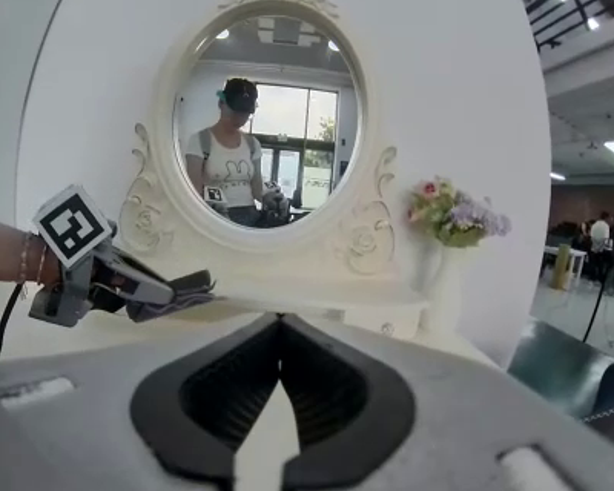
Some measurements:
The vector from the spot at x=125, y=275 to the cloth located at x=178, y=301 has a length of nine centimetres.
The vector from the spot at x=231, y=255 to the spot at x=79, y=98 has a length of sixty-three centimetres.
The vector from the spot at x=336, y=264 to the spot at x=134, y=168 has a length of fifty-four centimetres.
The vector from the spot at x=309, y=13 to the spot at x=415, y=62 has a length of thirty-one centimetres.
Between the spot at x=134, y=168 and the cloth located at x=178, y=301, the one closer to the camera is the cloth located at x=178, y=301.
